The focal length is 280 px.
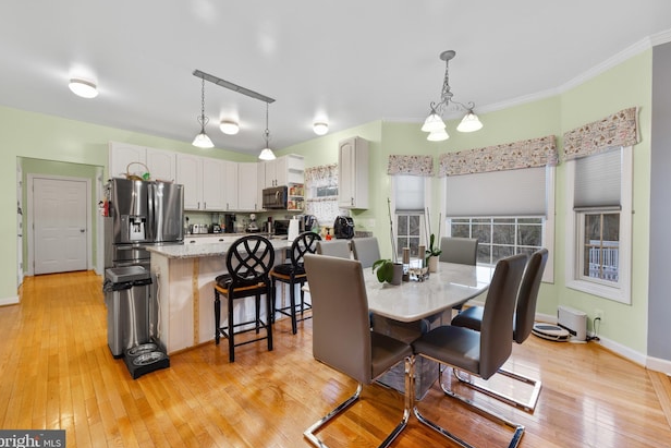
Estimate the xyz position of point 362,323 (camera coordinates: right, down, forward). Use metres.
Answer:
(0.13, 0.46, 1.30)

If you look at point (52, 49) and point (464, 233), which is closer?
point (52, 49)

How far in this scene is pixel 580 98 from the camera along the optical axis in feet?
8.95

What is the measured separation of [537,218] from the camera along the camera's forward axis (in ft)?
10.3

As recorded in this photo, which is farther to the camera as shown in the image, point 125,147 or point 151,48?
point 125,147

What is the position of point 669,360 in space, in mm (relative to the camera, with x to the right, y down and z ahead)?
(2608, 1061, 2132)

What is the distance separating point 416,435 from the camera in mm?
1536

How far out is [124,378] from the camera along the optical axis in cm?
207

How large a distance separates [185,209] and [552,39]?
17.1ft

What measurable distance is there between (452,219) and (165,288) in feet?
11.4

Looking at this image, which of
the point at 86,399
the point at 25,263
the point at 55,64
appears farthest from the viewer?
the point at 25,263

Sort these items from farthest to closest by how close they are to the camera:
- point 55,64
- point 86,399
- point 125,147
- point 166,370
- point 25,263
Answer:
1. point 25,263
2. point 125,147
3. point 55,64
4. point 166,370
5. point 86,399

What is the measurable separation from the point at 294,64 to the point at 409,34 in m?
1.04

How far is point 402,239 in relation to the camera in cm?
397

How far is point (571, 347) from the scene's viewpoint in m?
2.54

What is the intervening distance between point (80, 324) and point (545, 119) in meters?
5.62

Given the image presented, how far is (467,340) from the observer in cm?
159

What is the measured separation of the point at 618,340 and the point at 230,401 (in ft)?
10.7

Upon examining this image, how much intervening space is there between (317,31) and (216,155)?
156 inches

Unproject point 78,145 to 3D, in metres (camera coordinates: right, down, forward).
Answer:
(-3.70, -1.14, 4.03)

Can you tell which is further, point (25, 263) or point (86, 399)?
point (25, 263)

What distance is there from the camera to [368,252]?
9.23 feet

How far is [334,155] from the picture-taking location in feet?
14.7
